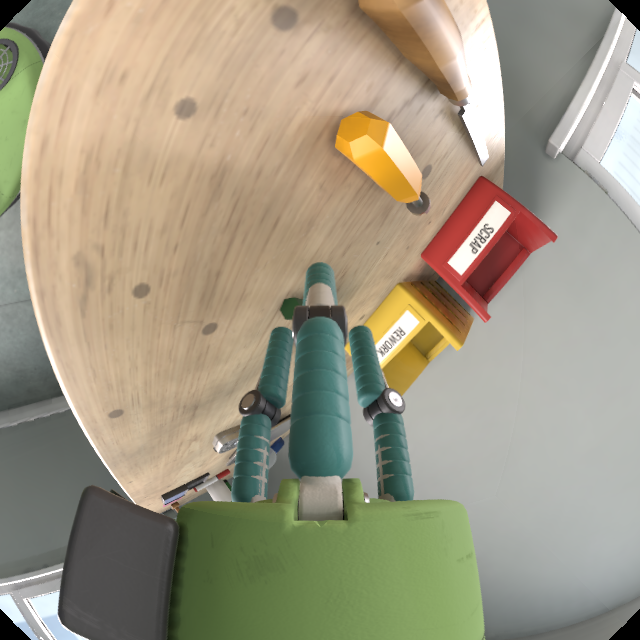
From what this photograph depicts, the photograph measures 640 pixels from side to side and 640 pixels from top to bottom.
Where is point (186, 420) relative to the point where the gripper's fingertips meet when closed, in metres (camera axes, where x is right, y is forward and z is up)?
(-0.135, 0.091, -0.096)

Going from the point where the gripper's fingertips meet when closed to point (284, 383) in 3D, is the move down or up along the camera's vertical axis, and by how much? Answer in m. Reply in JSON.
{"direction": "down", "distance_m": 0.025}

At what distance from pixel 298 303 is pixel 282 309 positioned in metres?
0.013

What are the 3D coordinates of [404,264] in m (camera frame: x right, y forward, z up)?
(0.106, 0.309, 0.070)

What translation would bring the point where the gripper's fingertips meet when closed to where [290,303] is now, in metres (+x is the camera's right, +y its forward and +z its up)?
(-0.021, 0.047, 0.017)

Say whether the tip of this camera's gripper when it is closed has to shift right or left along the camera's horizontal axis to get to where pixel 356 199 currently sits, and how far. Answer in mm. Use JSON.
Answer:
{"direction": "right", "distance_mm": 22}

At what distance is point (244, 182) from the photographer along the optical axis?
0.299ft

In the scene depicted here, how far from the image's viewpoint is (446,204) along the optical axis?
251 millimetres

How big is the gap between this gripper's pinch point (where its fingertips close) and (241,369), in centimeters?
12.1

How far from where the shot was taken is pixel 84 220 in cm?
5.5

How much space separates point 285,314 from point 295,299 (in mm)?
13

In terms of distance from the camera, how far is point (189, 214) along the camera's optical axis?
85 millimetres

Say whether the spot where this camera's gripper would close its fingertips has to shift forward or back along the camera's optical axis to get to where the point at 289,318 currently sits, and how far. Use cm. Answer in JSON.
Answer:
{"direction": "forward", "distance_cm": 4.7}

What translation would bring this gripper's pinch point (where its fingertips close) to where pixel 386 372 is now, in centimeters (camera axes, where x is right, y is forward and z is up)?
(11.5, 30.2, -8.6)

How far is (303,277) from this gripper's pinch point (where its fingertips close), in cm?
5.8

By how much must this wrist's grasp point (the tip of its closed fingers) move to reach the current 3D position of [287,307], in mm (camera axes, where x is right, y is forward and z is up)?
(-23, 48, 14)

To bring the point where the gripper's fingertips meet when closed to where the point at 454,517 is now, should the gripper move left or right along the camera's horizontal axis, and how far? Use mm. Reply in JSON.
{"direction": "right", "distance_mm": 27}

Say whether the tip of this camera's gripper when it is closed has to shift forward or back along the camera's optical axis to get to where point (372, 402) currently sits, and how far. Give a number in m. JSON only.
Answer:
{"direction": "back", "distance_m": 0.021}

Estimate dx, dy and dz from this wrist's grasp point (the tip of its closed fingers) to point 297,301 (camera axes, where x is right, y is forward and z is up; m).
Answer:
(-0.016, 0.046, 0.018)
